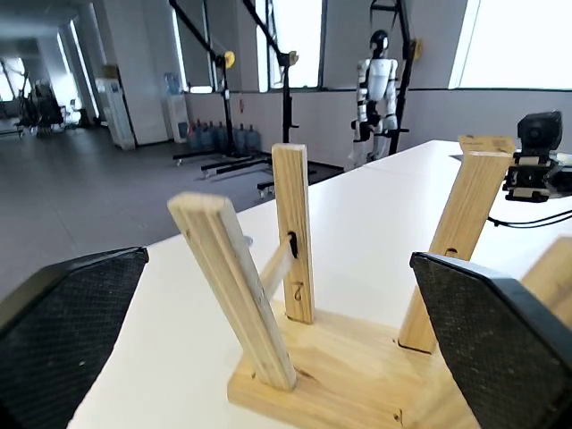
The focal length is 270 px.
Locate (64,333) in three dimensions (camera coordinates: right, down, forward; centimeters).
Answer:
(-5.0, 2.3, 6.2)

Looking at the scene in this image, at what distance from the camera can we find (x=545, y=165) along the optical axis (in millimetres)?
313

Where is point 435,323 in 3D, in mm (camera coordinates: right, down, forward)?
(47, 28, 85)

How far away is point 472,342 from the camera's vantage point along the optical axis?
69 mm

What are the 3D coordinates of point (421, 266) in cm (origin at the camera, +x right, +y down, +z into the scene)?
(4.6, 1.1, 9.1)

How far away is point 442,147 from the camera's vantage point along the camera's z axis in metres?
1.208

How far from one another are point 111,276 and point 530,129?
0.442 m

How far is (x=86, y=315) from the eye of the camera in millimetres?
69

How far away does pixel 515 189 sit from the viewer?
339mm

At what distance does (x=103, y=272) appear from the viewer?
0.252 feet

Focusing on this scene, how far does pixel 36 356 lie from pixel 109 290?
0.027m

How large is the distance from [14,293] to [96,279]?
0.017 meters

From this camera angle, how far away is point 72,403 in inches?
2.52

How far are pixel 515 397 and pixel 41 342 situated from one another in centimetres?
10.1

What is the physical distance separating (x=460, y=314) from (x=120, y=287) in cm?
10.0

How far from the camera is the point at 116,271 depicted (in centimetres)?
8.3

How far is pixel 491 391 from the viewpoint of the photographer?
6.3cm
